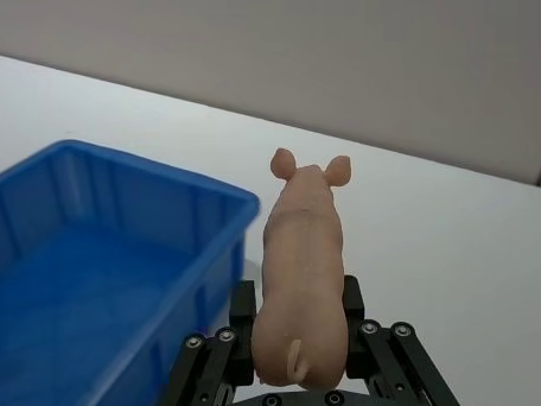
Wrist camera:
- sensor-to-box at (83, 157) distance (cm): 36.6
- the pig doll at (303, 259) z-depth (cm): 15.7
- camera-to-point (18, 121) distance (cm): 54.5
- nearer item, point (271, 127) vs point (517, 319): point (517, 319)
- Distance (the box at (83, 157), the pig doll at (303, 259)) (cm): 26.7
